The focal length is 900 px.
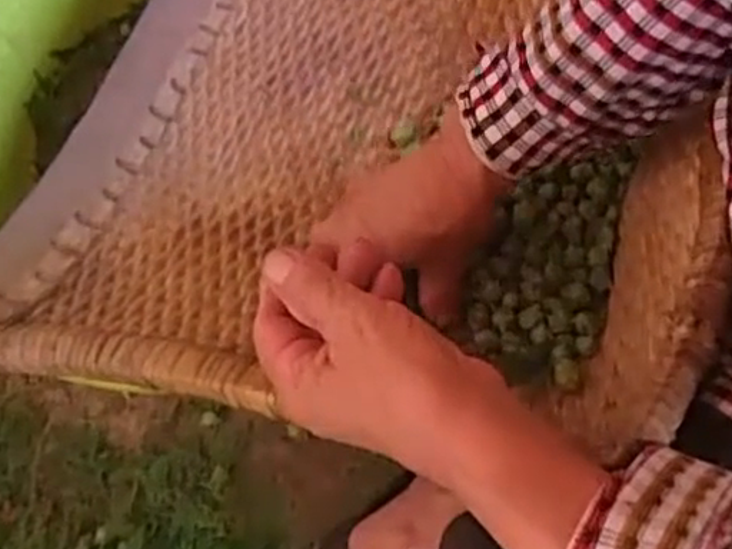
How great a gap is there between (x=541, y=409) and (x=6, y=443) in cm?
44.4

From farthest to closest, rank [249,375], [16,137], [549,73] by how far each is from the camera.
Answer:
[16,137], [249,375], [549,73]

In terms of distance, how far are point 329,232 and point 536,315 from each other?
0.127 meters

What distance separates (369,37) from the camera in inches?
23.87

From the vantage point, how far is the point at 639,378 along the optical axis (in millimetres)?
465

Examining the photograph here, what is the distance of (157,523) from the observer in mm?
693

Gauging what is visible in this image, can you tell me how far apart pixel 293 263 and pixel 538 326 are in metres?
0.191

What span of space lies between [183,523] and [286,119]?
1.018 ft

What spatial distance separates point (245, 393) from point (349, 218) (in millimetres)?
108

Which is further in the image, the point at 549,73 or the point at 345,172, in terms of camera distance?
the point at 345,172

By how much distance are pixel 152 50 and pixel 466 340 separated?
304 millimetres

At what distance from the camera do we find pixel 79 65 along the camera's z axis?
79.3 cm

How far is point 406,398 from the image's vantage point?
33.6cm

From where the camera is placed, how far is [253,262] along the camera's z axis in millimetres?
562

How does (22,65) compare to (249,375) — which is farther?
(22,65)

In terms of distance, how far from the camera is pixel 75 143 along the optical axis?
0.604m

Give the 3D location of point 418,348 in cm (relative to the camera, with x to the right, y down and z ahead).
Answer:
(2.0, 2.7, 34.5)

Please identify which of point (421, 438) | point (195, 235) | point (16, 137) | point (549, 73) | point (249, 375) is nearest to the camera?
point (421, 438)

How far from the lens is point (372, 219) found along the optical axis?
1.525 feet

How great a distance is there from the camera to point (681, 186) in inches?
17.92

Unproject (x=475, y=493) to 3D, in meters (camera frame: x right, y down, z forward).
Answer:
(0.040, 0.078, 0.332)

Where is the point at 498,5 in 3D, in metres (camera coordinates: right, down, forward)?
(0.090, -0.183, 0.593)
